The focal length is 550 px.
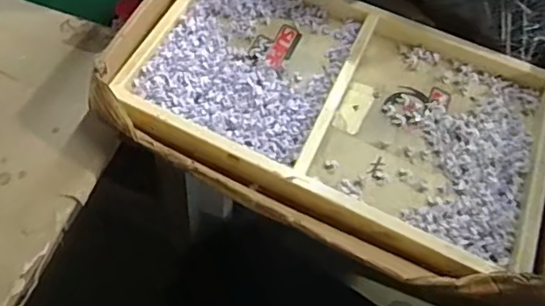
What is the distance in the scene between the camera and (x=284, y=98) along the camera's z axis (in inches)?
17.71

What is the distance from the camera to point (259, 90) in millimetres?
450

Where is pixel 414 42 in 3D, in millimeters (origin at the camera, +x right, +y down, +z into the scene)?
(124, -101, 494)

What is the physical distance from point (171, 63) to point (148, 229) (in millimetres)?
315

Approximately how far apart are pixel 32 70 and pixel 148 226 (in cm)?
29.8

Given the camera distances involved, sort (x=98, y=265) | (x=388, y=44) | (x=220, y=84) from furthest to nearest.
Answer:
(x=98, y=265) > (x=388, y=44) > (x=220, y=84)

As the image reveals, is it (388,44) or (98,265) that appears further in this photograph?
(98,265)

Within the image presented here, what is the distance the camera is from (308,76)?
0.47 m

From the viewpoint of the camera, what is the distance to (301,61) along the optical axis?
47.6 cm

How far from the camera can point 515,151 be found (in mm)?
447

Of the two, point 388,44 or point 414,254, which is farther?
point 388,44

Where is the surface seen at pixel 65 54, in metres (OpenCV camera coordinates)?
(-0.186, -0.089, 0.467)

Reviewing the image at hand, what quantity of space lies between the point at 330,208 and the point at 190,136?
0.376 ft

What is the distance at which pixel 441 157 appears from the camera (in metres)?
0.44

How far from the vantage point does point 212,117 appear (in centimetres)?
43.0

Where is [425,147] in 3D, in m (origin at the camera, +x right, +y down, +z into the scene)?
(0.117, -0.007, 0.448)

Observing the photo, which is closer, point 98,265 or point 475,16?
point 475,16

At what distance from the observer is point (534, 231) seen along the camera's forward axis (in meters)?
0.40

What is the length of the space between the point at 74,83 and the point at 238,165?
164 millimetres

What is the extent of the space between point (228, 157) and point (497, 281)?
0.19 meters

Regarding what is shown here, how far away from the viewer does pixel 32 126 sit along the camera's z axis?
1.416 feet

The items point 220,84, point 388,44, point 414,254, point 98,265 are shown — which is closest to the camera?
point 414,254

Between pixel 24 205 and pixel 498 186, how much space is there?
35.2cm
